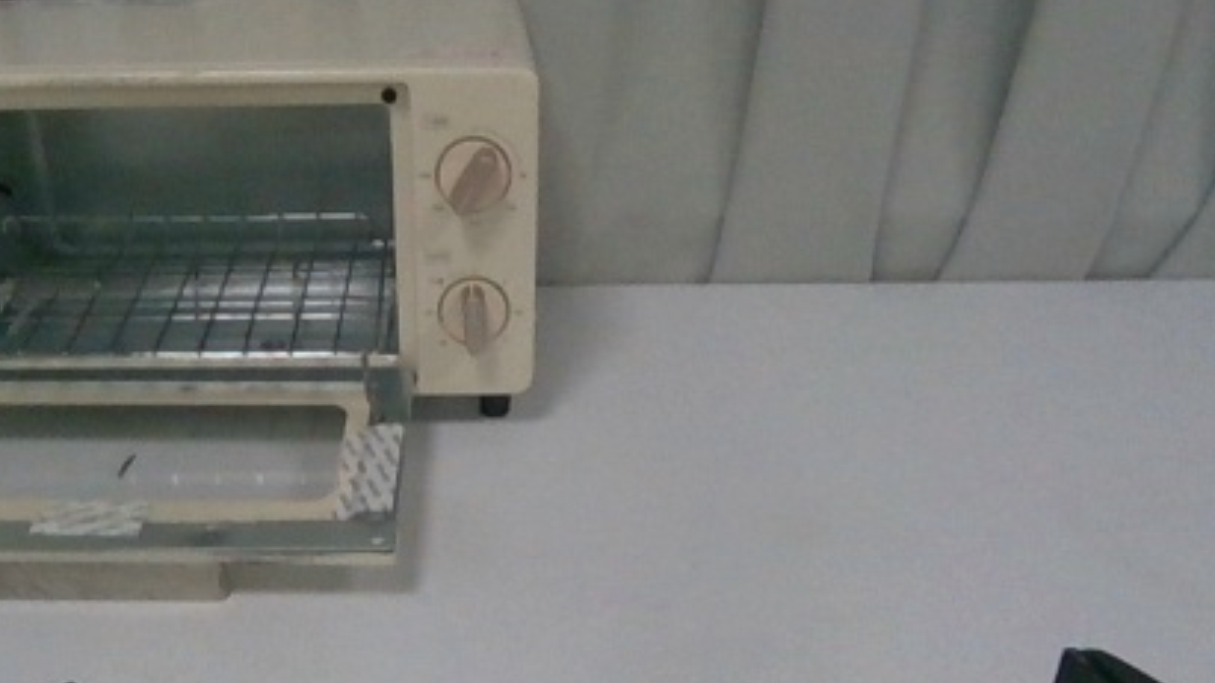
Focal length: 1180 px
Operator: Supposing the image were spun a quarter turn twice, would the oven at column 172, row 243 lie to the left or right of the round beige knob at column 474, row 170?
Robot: right
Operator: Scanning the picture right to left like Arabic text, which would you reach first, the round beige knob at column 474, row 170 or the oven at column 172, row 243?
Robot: the round beige knob
